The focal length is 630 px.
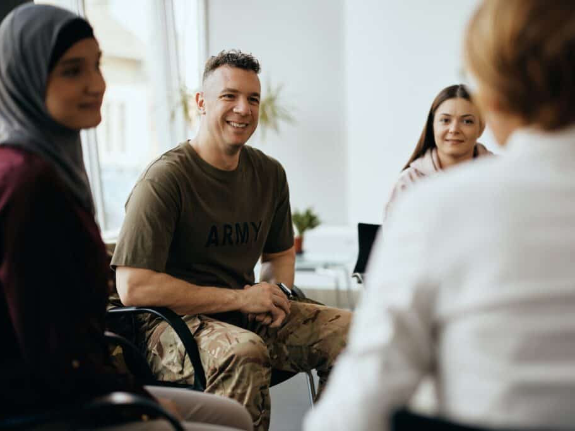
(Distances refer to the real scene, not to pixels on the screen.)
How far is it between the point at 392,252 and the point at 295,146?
4.61 metres

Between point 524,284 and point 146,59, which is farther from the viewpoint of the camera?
point 146,59

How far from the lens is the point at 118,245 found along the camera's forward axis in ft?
6.77

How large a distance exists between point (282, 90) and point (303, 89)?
0.18 m

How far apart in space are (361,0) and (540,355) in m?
4.54

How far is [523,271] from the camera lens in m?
0.79

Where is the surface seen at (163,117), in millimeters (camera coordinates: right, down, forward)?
(-1088, -862, 5564)

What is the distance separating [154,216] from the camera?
2.07m

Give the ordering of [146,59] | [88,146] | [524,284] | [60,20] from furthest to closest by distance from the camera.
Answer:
[146,59] > [88,146] > [60,20] > [524,284]

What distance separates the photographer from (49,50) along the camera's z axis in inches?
50.5

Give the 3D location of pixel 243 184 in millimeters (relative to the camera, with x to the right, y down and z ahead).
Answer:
(-162, -115, 2366)

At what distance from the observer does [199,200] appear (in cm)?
221

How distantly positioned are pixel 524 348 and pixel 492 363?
44 mm

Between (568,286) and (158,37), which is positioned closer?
(568,286)

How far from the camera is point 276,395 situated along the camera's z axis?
3.32m

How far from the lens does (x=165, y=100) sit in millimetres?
5525

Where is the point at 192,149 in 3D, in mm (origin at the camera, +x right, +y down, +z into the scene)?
(-346, -240, 2320)

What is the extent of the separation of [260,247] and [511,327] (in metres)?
1.68

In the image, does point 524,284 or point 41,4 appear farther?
point 41,4

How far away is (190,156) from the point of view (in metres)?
2.28

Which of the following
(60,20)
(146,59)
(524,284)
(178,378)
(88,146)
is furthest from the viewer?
(146,59)

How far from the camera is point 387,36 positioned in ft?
15.9

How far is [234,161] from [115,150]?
2992mm
